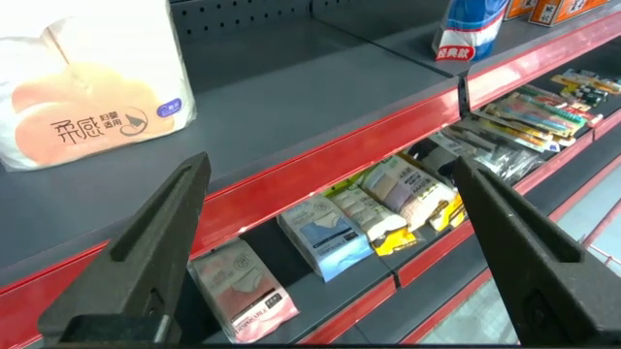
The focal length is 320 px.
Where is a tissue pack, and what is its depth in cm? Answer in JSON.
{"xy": [328, 238], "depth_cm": 65.4}
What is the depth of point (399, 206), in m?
0.715
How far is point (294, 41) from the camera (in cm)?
46.6
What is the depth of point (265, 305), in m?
0.560
